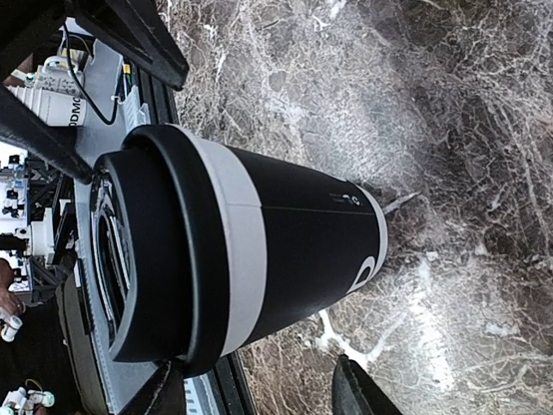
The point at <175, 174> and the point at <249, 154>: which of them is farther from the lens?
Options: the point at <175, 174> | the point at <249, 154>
the point at <249, 154>
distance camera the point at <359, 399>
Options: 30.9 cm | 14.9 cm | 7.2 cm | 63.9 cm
7.2 cm
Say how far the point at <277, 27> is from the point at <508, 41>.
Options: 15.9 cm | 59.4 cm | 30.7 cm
15.9 cm
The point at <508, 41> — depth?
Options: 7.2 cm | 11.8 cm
11.8 cm
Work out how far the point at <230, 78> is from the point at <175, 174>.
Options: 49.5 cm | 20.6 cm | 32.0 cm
20.6 cm
